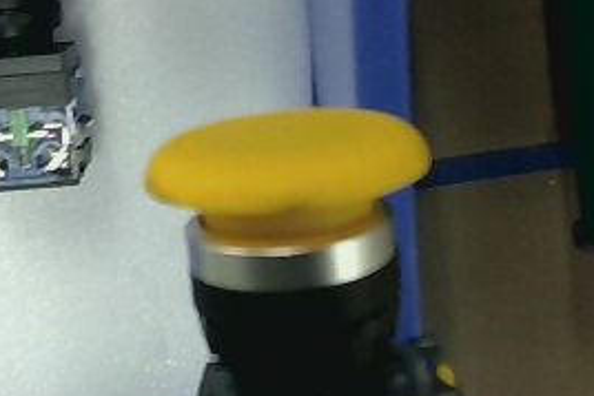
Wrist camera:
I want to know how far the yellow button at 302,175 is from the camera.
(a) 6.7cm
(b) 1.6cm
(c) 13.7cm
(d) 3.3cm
(c)
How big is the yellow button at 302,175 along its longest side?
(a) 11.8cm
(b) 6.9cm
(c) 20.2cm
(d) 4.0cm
(d)
